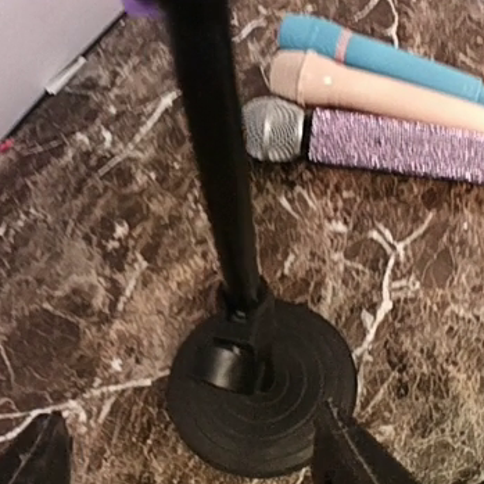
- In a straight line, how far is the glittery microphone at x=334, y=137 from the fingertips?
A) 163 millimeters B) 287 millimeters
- B) 287 millimeters
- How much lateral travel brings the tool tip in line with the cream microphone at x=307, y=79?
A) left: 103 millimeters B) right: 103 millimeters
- B) right: 103 millimeters
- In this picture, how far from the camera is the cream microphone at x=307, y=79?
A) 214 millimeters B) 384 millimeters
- B) 384 millimeters
